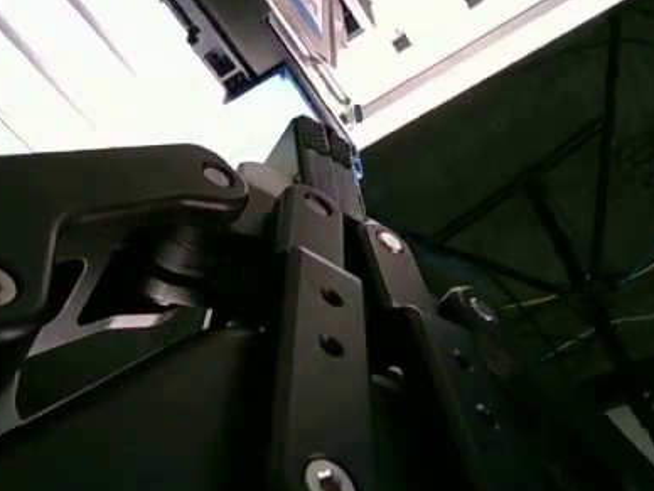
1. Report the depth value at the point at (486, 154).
approximately 131.5 cm
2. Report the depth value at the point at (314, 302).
approximately 9.2 cm
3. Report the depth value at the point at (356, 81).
approximately 34.6 cm
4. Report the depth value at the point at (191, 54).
approximately 33.2 cm
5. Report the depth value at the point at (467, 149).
approximately 131.1 cm
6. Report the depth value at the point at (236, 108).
approximately 18.0 cm
